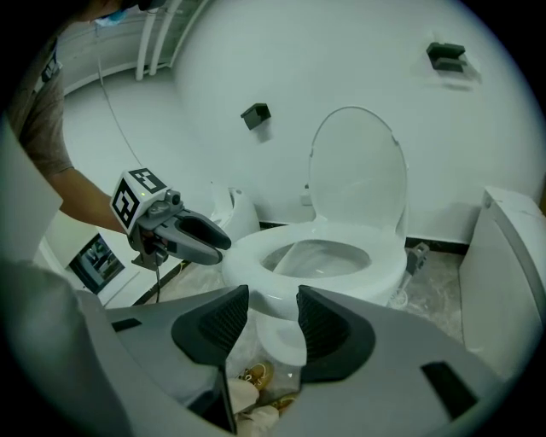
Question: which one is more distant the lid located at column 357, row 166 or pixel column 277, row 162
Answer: Pixel column 277, row 162

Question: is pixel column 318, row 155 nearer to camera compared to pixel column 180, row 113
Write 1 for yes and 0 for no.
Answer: 1

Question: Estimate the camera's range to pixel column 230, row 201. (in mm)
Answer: 1009 millimeters

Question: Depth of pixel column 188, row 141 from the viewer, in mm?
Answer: 1306 millimeters

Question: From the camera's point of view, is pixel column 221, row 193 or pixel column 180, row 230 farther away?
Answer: Pixel column 221, row 193

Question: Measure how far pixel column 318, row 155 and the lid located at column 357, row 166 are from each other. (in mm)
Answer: 152 millimeters

